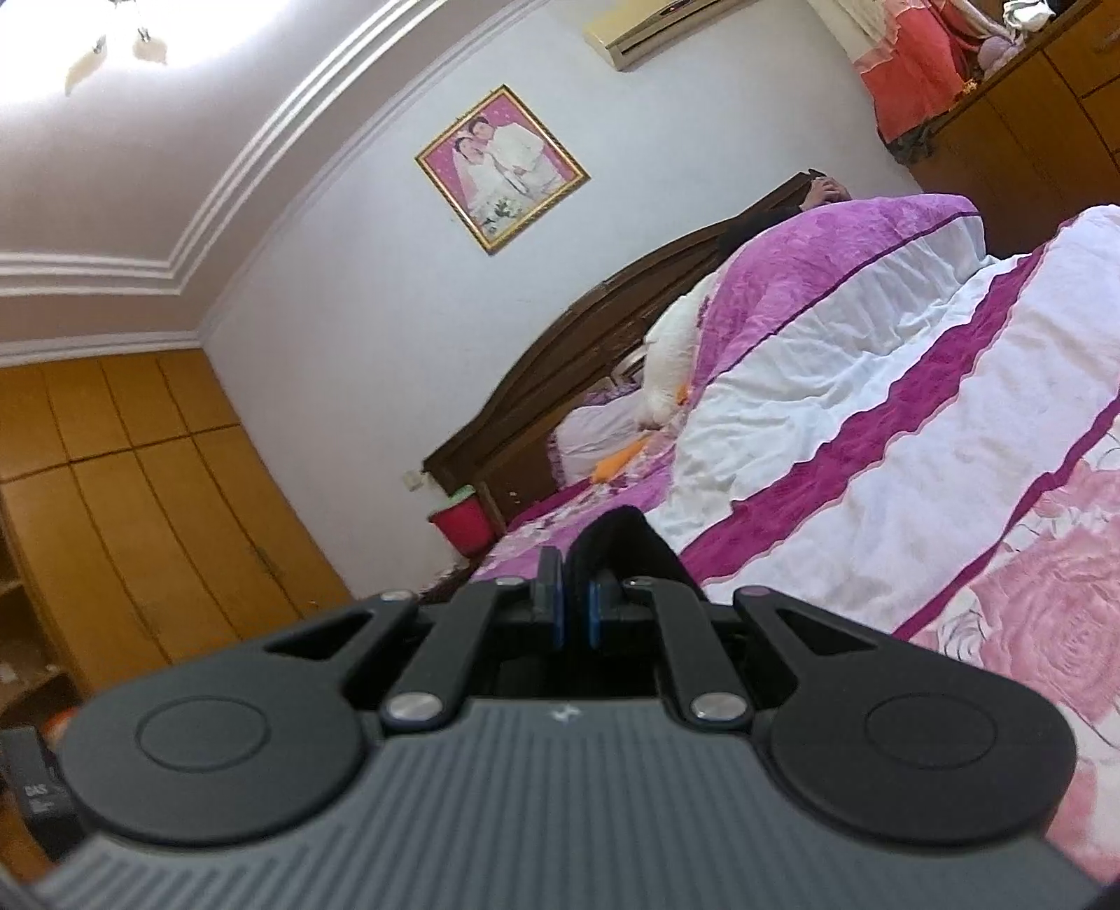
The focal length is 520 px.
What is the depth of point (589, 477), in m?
1.925
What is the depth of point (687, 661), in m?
0.067
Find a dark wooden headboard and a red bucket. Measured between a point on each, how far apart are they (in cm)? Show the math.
Dark wooden headboard: at (499, 453), depth ≈ 225.7 cm
Red bucket: at (464, 523), depth ≈ 217.7 cm
Offset in the image plane ≈ 33.1 cm
Depth offset = 225.7 - 217.7 = 8.0 cm
Distance = √(offset in the image plane² + depth offset²) = √(33.1² + 8.0²) = 34.1 cm
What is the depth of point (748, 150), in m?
1.906
